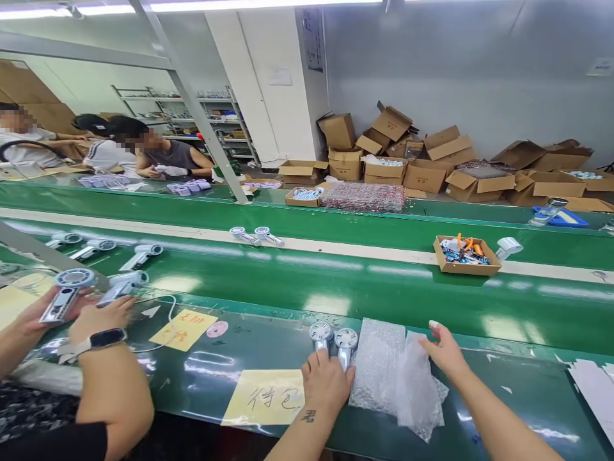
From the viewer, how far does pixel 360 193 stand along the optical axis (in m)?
1.106

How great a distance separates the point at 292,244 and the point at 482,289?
2.576 ft

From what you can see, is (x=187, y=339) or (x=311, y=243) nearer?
(x=187, y=339)

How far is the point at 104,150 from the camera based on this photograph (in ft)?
7.067

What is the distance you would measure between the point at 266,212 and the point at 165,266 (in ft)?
1.972

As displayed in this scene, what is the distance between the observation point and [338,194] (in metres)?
1.129

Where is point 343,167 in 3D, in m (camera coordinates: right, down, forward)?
(0.597, -1.315, 3.120)

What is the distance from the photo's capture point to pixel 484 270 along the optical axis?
0.621 m

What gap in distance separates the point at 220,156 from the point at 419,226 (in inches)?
46.05

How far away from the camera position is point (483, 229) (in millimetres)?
1012

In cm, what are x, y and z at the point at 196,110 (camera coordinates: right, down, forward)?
(-42.7, -65.5, 96.0)

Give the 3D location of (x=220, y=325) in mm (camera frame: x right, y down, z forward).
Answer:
(-232, 357, 650)

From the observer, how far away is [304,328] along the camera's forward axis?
0.582m

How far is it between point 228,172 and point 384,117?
3.061 metres

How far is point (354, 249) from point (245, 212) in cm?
83.7

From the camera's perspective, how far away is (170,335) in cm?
66.2

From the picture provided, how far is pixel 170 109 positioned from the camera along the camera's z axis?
3.949 m

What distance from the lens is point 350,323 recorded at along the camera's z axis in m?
0.562

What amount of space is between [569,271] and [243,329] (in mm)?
1176
